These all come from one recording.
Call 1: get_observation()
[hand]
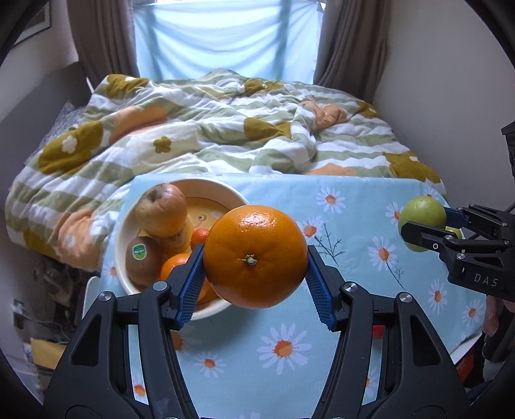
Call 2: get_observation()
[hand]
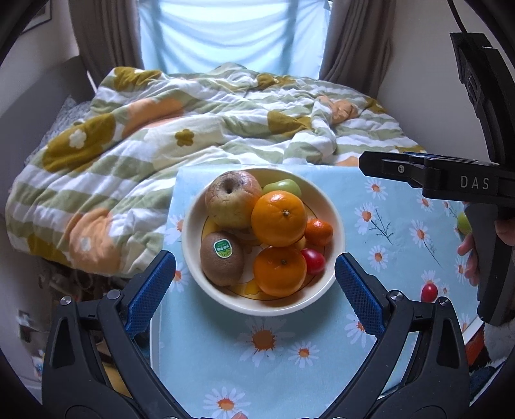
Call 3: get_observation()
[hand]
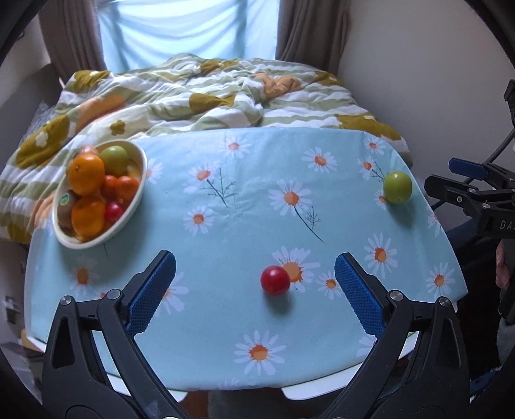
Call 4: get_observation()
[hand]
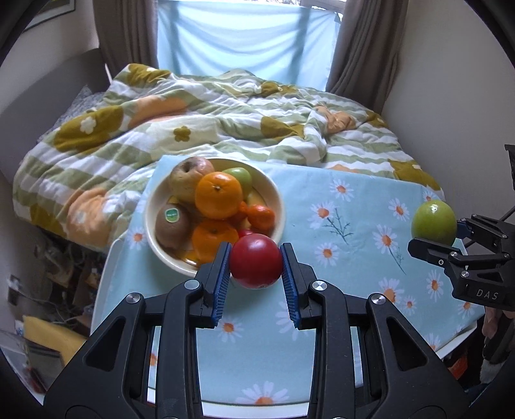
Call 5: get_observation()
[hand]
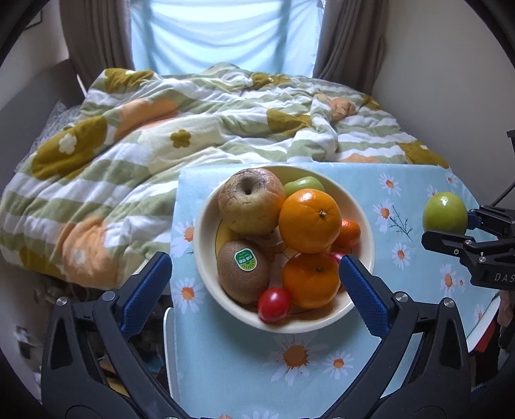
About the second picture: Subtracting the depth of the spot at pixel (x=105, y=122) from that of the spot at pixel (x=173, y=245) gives -28.7 cm.
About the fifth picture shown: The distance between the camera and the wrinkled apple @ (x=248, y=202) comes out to 18.3 cm.
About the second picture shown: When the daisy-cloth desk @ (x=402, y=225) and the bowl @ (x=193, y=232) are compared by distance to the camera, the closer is the bowl.
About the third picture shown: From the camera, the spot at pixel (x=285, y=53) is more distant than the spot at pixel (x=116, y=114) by 52.1 cm.
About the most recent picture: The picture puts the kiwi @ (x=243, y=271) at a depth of 16.5 cm.
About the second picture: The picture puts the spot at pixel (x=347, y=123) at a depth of 81.1 cm.
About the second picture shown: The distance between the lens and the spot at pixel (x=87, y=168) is 50.6 cm.
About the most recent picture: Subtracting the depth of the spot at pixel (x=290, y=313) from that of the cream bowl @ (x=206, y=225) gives 3.7 cm.
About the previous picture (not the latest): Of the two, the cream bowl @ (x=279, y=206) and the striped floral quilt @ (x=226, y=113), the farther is the striped floral quilt.
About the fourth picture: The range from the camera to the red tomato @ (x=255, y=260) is 10.1 cm.
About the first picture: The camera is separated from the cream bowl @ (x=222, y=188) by 28.3 cm.
